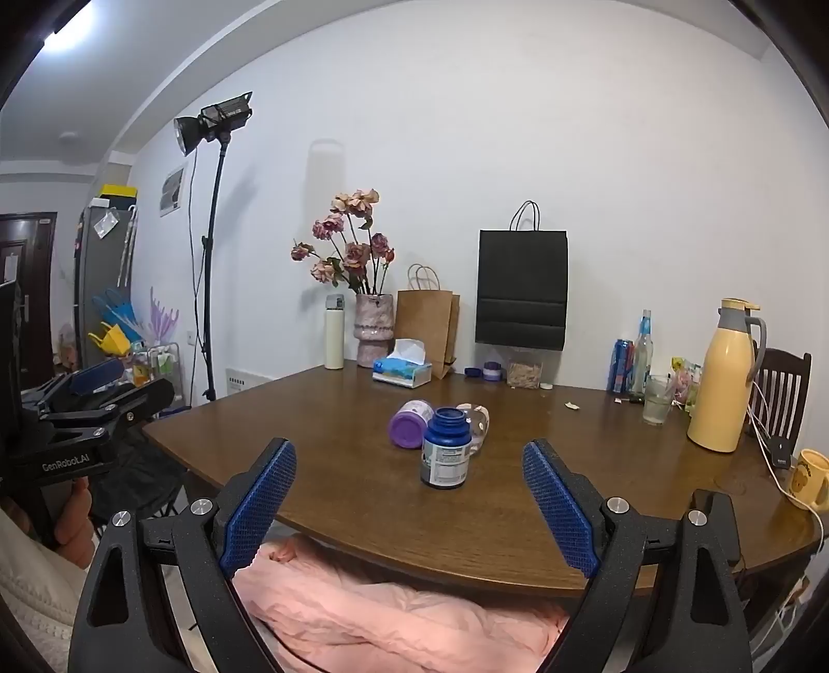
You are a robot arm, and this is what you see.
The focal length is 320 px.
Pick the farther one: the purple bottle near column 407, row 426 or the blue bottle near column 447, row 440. Between the purple bottle near column 407, row 426 and the blue bottle near column 447, row 440, the one lying at greater depth is the purple bottle.
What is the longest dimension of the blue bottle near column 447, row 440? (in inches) Based on the photo, the length of the blue bottle near column 447, row 440 is estimated at 4.2 inches.
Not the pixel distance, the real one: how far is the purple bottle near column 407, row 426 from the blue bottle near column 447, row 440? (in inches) In the real scene, the purple bottle near column 407, row 426 and the blue bottle near column 447, row 440 are separated by 4.9 inches, point to point.
